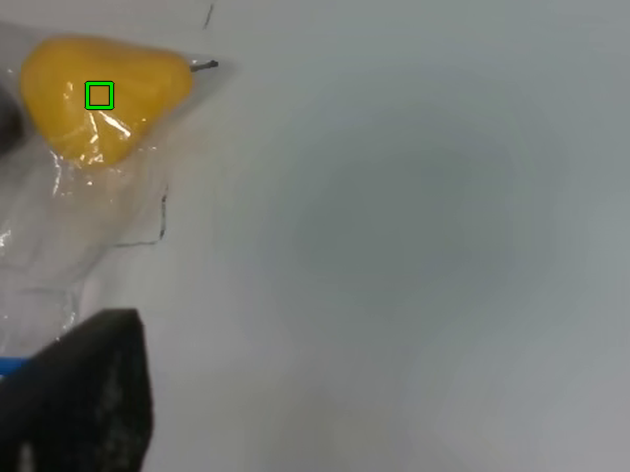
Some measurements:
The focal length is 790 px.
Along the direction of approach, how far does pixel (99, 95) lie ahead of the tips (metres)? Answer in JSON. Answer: {"result_m": 0.366}
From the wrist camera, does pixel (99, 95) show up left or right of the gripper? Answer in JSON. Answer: {"result": "left"}
